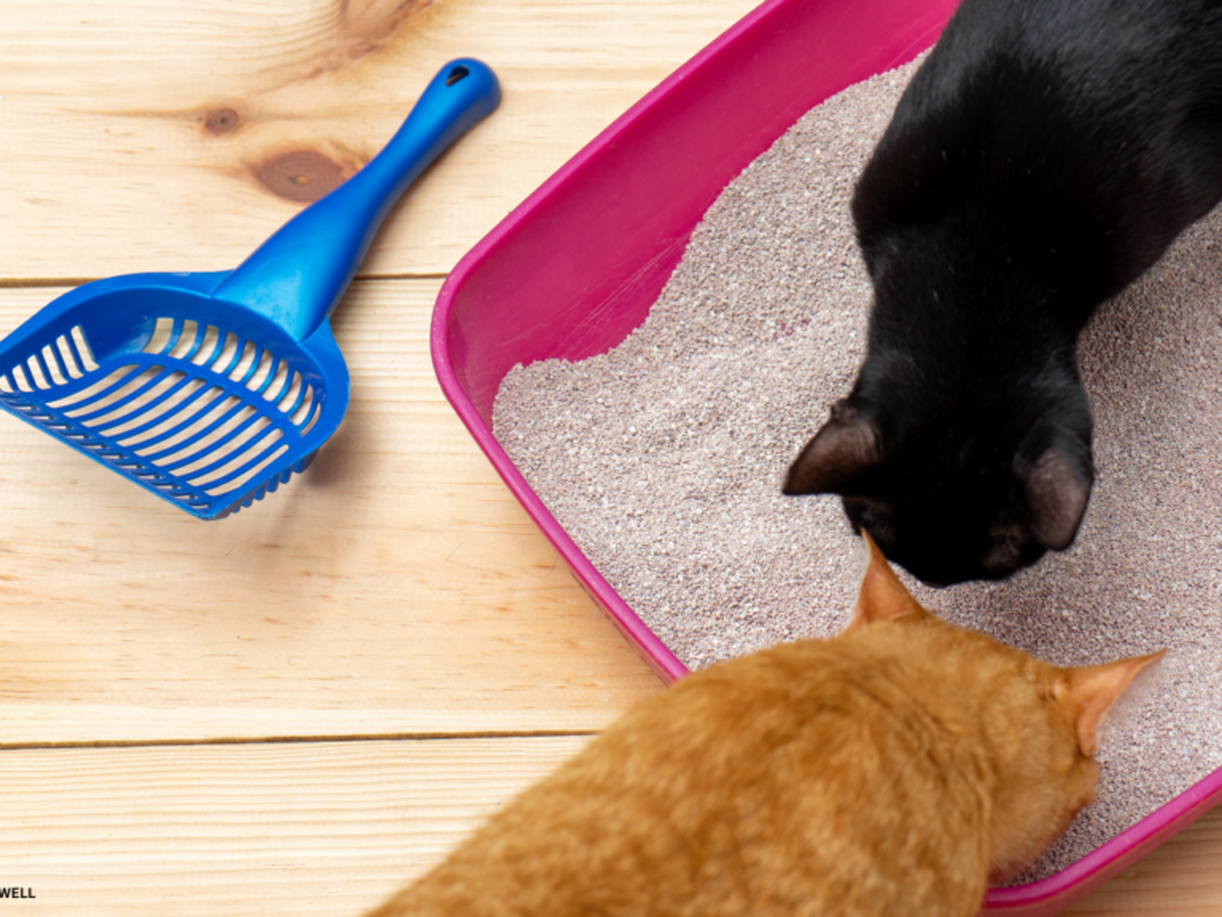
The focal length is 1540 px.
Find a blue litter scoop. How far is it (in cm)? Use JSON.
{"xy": [223, 338], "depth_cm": 67.5}
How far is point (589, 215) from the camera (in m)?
0.665
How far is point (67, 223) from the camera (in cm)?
70.8
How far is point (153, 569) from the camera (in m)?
0.660
